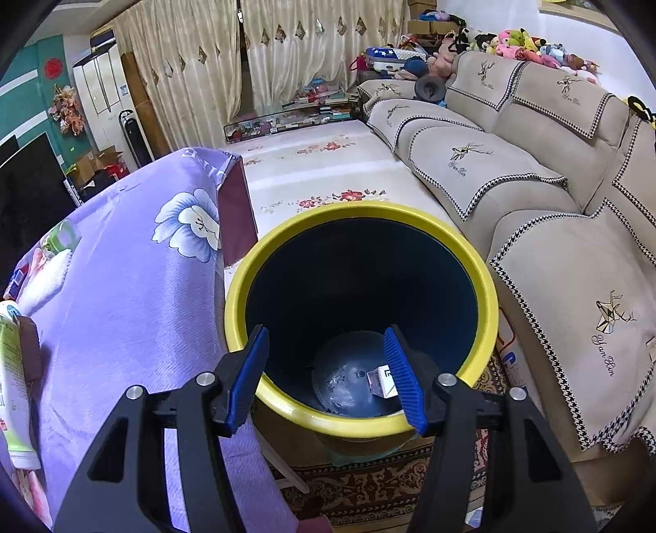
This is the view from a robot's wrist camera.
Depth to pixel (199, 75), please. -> Close to 174.9 centimeters.
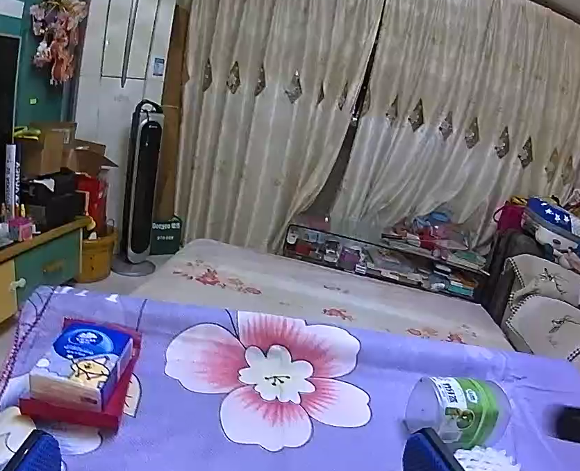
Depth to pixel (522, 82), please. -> Close to 244.7 centimeters.
